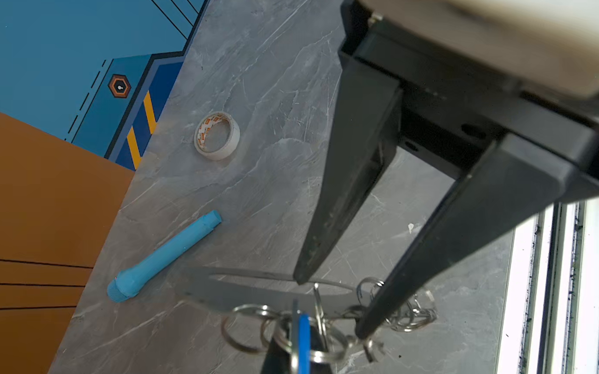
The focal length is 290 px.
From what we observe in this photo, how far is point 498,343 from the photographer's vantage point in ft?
1.205

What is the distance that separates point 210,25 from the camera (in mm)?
716

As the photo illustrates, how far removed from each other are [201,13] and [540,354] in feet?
2.906

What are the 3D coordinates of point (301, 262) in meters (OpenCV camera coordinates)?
(0.001, 0.027, 0.113)

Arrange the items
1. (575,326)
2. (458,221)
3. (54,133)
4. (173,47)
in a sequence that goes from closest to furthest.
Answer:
(458,221) → (575,326) → (54,133) → (173,47)

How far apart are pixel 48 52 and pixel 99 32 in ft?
0.319

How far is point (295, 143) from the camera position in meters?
0.539

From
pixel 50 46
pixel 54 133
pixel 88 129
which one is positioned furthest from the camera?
pixel 88 129

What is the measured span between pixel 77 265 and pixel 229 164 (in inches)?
14.00

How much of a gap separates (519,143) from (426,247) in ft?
0.124

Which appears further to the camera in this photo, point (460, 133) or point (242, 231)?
point (242, 231)

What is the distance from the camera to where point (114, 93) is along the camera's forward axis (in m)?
0.582

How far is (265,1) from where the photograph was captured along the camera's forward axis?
67.7 cm

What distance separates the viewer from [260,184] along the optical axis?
538mm

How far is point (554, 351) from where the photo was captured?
0.352 metres

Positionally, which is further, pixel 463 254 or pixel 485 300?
pixel 485 300

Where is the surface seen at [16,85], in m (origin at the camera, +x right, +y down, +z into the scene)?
(-0.441, -0.149, 0.447)

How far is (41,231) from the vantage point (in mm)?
517

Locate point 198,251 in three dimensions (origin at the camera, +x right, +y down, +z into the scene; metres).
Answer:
(-0.185, 0.108, 0.540)

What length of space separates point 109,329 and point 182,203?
25.3 centimetres

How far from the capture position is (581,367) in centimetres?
33.9

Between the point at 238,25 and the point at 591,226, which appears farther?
the point at 238,25

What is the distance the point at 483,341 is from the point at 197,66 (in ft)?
2.362
